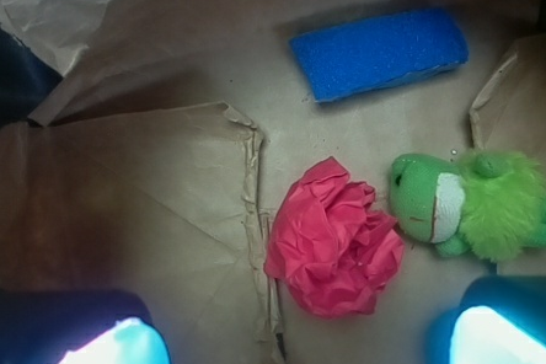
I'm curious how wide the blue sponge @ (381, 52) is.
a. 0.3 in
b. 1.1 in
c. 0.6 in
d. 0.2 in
b
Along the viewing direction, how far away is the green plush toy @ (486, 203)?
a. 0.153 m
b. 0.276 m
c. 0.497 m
a
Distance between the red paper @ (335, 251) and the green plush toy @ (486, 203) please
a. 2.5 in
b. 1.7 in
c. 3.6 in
a
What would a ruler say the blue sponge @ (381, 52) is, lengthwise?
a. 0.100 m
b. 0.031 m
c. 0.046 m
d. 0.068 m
d
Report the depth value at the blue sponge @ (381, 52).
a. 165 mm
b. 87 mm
a
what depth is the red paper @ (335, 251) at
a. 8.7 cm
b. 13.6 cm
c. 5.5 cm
b
